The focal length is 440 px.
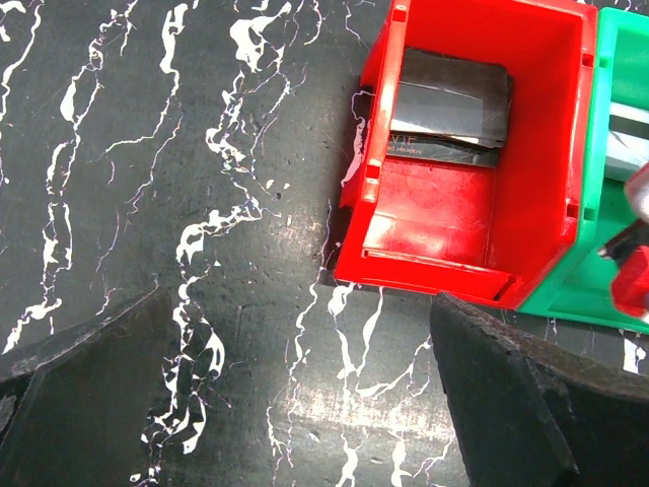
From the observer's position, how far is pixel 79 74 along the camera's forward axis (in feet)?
0.953

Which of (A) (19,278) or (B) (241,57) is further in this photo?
(B) (241,57)

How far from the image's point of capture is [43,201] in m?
0.279

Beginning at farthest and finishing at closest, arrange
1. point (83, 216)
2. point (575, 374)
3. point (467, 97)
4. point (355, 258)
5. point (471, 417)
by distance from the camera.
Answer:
point (467, 97) → point (83, 216) → point (355, 258) → point (471, 417) → point (575, 374)

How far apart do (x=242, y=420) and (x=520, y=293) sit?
0.193 meters

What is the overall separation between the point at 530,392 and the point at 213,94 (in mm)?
279

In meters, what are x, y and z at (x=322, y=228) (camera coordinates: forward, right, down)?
(0.303, -0.001, -0.010)

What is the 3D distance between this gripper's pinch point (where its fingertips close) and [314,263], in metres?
0.151

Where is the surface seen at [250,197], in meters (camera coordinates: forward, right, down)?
(0.298, -0.050, -0.031)

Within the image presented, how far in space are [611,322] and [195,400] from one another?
10.81 inches

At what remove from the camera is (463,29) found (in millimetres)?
284

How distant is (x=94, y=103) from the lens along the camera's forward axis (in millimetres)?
290

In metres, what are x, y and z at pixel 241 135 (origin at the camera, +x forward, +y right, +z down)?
(0.302, -0.057, -0.075)

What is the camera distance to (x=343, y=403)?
0.293 meters

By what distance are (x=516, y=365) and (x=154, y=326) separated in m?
0.101

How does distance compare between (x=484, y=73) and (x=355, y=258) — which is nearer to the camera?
(x=355, y=258)

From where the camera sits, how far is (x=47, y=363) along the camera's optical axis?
0.267 ft

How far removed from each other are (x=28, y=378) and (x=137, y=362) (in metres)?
0.046

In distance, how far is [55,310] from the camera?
273 millimetres

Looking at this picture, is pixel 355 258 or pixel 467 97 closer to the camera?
pixel 355 258

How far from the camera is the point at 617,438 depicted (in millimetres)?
62

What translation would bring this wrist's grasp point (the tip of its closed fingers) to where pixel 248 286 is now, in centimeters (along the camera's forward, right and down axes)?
(14.3, -4.2, 1.0)

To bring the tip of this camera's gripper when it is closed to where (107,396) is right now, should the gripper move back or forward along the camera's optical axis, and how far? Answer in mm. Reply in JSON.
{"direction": "back", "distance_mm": 49}

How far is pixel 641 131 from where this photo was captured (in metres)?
0.334

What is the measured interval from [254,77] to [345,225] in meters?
0.122

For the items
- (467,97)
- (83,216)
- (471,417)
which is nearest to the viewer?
(471,417)

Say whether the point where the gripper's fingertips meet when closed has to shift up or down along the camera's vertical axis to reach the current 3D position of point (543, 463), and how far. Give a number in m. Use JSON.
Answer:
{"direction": "down", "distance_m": 0.021}
